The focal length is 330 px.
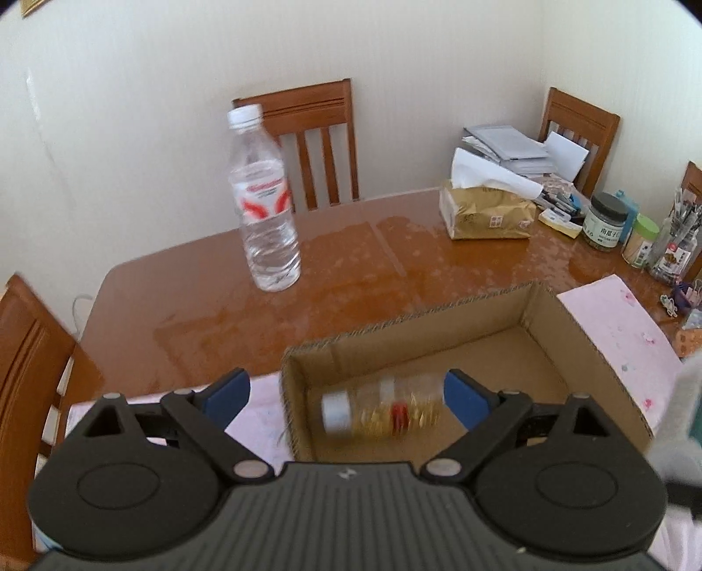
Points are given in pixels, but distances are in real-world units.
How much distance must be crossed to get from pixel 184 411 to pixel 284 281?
0.326 meters

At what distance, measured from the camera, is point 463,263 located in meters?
0.415

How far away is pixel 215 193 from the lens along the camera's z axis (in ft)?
3.533

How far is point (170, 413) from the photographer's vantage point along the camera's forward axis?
0.078m

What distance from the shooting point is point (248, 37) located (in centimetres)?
74.8

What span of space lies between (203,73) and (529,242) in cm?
102.3

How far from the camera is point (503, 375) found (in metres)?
0.279

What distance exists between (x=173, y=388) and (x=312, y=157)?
930 mm

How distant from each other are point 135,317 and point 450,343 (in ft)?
1.338

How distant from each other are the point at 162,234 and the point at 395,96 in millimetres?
1015

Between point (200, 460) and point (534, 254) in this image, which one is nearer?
point (200, 460)

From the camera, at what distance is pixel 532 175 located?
3.111 ft

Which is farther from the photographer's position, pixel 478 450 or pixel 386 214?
pixel 386 214

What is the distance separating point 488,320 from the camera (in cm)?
29.6

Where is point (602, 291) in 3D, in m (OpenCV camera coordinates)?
(0.351, -0.005, 0.351)

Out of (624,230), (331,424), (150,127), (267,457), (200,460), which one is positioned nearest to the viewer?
(200,460)

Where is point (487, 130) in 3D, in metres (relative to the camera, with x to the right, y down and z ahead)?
(0.558, -0.658, 1.101)

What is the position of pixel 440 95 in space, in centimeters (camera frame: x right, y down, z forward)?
(35.2, -75.5, 103.9)

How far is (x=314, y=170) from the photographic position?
3.521 feet

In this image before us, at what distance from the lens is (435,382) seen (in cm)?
28.4

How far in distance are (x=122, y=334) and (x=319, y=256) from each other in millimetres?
301

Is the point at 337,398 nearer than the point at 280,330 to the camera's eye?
Yes

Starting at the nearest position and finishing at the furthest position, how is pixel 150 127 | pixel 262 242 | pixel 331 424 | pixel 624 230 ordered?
pixel 331 424, pixel 262 242, pixel 624 230, pixel 150 127
